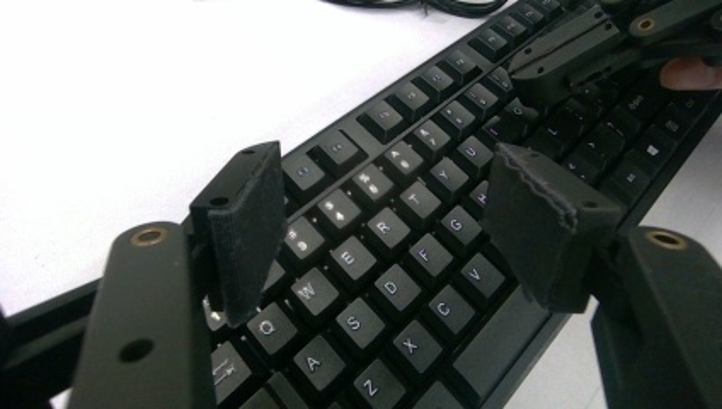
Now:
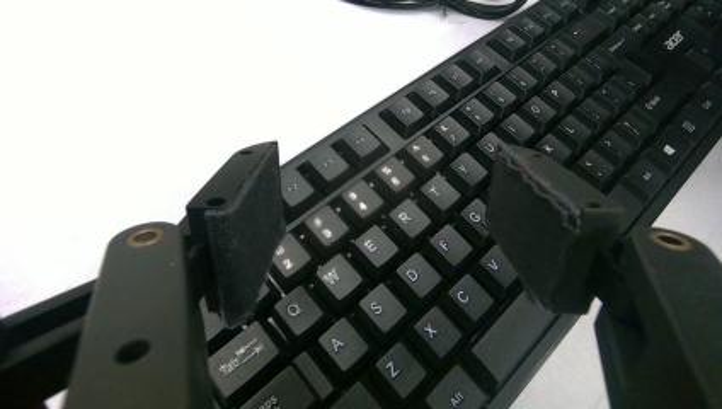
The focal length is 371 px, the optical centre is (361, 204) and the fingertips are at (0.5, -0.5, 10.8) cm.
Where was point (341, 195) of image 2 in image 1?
[317, 205]
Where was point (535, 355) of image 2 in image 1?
[518, 367]
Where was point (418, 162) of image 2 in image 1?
[397, 169]
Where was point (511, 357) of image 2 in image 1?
[494, 369]
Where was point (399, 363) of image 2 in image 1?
[377, 381]
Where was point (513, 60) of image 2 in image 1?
[495, 60]
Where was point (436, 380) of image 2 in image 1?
[416, 397]
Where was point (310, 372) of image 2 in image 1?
[285, 393]
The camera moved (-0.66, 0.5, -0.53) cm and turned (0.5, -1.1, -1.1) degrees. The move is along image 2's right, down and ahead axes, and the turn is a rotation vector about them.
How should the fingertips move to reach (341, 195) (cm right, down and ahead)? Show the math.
Same point in image 1: (317, 205)
Lens distortion: small
Corrected for the turn = (317, 205) rotated by (-0.5, 1.1, 1.1) degrees = (324, 207)
Disparity in x = 324 - 341 = -17 px
Pixels from centre = 324 - 361 = -37 px
Depth = (focal length × move right - pixels from centre × move ahead) / disparity = (371 × (-0.66) - (-37) × (-0.53)) / (-17) = (-244.86 - 19.61) / (-17) = -264.47 / (-17) = 15.6 cm
Right of the camera = (x - centre x) × depth / focal length = (341 - 361) × 15.6 / 371 = -0.8 cm
Down from the camera = (y - centre y) × depth / focal length = (195 - 204) × 15.6 / 371 = -0.4 cm
From the fingertips = (right, down, depth) - fingertips = (-0.8, -0.4, 15.6) - (0.5, -0.5, 10.8) = (-1.3, 0.1, 4.8) cm
Would the fingertips close on that exact spot? no
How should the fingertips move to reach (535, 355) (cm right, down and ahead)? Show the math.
Same point in image 1: (518, 367)
Lens distortion: small
Corrected for the turn = (518, 367) rotated by (-0.5, 1.1, 1.1) degrees = (524, 375)
Disparity in y = 375 - 355 = 20 px
Pixels from centre = 375 - 204 = 171 px
Depth = (focal length × move down - pixels from centre × move ahead) / disparity = (371 × 0.5 - 171 × (-0.53)) / 20 = (185.5 - (-90.63)) / 20 = 276.13 / 20 = 13.8 cm
Right of the camera = (x - centre x) × depth / focal length = (535 - 361) × 13.8 / 371 = 6.5 cm
Down from the camera = (y - centre y) × depth / focal length = (355 - 204) × 13.8 / 371 = 5.6 cm
From the fingertips = (right, down, depth) - fingertips = (6.5, 5.6, 13.8) - (0.5, -0.5, 10.8) = (6.0, 6.1, 3.0) cm
Would the fingertips close on that exact spot? no
